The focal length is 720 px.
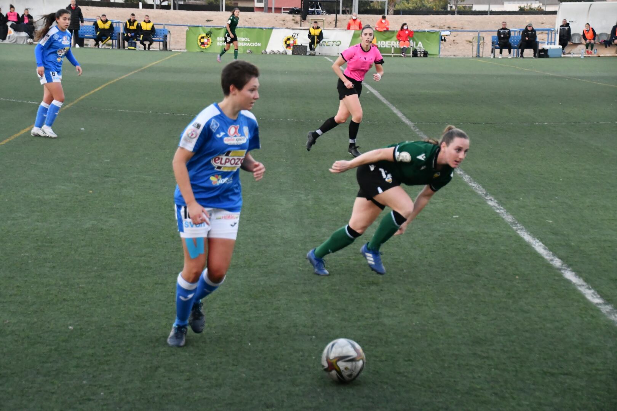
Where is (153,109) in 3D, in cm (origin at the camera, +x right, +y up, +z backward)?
(-337, 208, -1570)

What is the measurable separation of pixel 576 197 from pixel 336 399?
594 cm

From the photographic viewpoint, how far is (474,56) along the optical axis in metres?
44.7

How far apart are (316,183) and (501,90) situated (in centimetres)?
1252

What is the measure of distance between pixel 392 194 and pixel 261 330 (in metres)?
1.60

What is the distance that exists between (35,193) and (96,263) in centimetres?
278

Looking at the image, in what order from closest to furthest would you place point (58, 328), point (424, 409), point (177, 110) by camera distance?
point (424, 409), point (58, 328), point (177, 110)

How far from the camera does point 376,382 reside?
4336 mm

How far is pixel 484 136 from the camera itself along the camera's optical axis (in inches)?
523

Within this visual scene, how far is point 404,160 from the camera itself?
5.53 meters

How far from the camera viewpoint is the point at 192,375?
4340 millimetres

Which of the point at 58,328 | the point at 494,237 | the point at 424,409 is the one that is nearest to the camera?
the point at 424,409

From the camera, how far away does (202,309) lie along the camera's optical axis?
16.4ft

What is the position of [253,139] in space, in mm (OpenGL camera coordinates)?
(-360, 431, -4691)

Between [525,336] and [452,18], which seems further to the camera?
[452,18]

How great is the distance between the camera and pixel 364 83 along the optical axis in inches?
884

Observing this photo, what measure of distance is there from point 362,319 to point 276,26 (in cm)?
5226

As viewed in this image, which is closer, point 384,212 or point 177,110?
point 384,212

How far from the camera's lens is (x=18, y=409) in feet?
12.7

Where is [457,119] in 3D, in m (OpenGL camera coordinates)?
(3.12, 1.80, -15.16)

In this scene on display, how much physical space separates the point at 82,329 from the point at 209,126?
1.77 m

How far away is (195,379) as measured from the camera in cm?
429

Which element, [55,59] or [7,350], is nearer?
[7,350]
